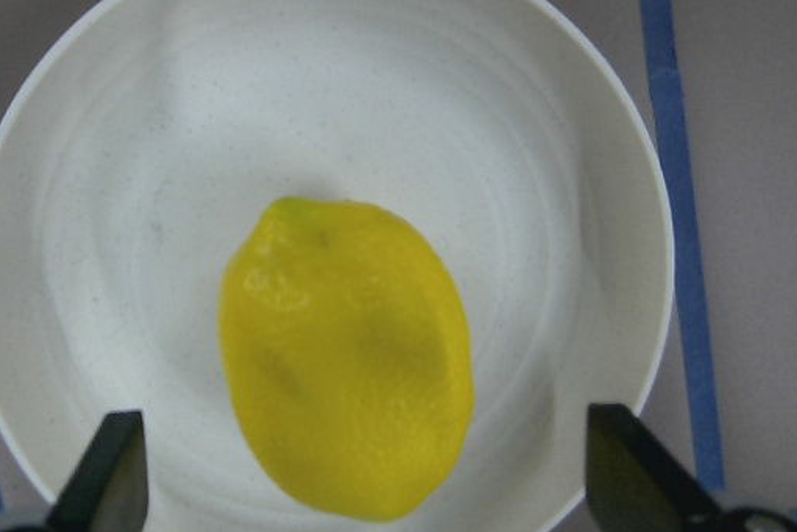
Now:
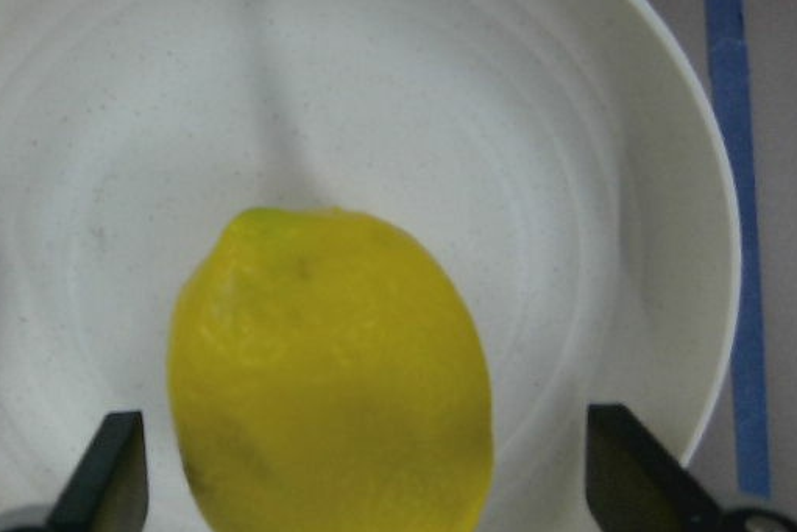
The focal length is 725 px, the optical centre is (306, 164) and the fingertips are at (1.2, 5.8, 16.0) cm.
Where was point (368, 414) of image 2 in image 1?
[374, 344]
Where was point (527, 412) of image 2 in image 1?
[509, 380]
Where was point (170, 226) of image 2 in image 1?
[214, 222]
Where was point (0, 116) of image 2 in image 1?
[82, 133]
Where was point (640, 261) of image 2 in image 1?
[597, 250]
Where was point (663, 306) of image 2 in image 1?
[616, 287]
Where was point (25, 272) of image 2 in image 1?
[98, 259]
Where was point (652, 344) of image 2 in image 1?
[609, 317]
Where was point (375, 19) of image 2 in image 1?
[377, 55]
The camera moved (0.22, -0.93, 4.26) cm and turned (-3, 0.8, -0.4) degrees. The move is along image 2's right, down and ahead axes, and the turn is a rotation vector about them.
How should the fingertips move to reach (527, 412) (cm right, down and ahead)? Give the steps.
Match in image 1: (509, 380)
Lens distortion: small
Without the rotation = (509, 380) rotated by (3, -0.8, 0.4) degrees = (494, 340)
Parallax in y = 340 − 412 = -72 px
Pixels from centre = 340 − 164 = 176 px
Depth = (focal length × move down − pixels from centre × move ahead) ÷ parallax = (725 × (-0.93) − 176 × 4.26) ÷ (-72) = (-674.25 − 749.76) ÷ (-72) = -1424.01 ÷ (-72) = 19.8 cm
Right of the camera = (x − centre x) × depth ÷ focal length = (527 − 306) × 19.8 ÷ 725 = 6.0 cm
Down from the camera = (y − centre y) × depth ÷ focal length = (412 − 164) × 19.8 ÷ 725 = 6.8 cm
Offset = (right, down, depth) − fingertips = (6.0, 6.8, 19.8) − (1.2, 5.8, 16.0) = (4.8, 1.0, 3.8) cm
Between the fingers? no
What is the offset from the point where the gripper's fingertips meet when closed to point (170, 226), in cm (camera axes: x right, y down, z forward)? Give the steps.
Match in image 1: (214, 222)
Lens distortion: small
Without the rotation = (214, 222) rotated by (3, -0.8, 0.4) degrees = (204, 183)
Parallax in y = 183 − 226 = -43 px
Pixels from centre = 183 − 164 = 19 px
Depth = (focal length × move down − pixels from centre × move ahead) ÷ parallax = (725 × (-0.93) − 19 × 4.26) ÷ (-43) = (-674.25 − 80.94) ÷ (-43) = -755.19 ÷ (-43) = 17.6 cm
Right of the camera = (x − centre x) × depth ÷ focal length = (170 − 306) × 17.6 ÷ 725 = -3.3 cm
Down from the camera = (y − centre y) × depth ÷ focal length = (226 − 164) × 17.6 ÷ 725 = 1.5 cm
Offset = (right, down, depth) − fingertips = (-3.3, 1.5, 17.6) − (1.2, 5.8, 16.0) = (-4.5, -4.3, 1.6) cm
Between the fingers? no
